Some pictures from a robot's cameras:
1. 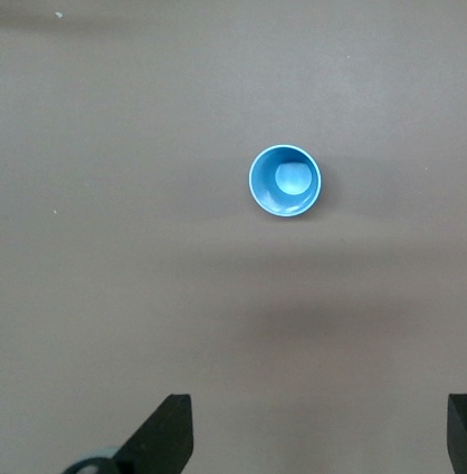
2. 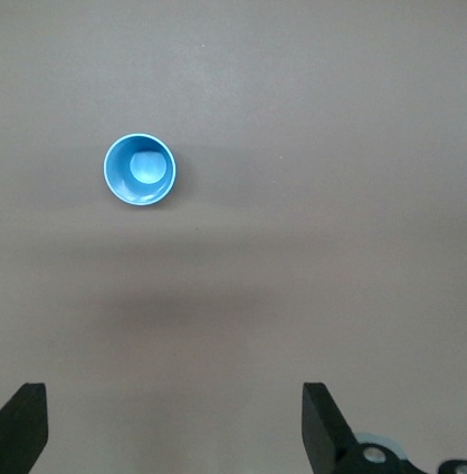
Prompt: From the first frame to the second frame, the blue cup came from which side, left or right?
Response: Right.

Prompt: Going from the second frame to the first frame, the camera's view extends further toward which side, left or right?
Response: Left.

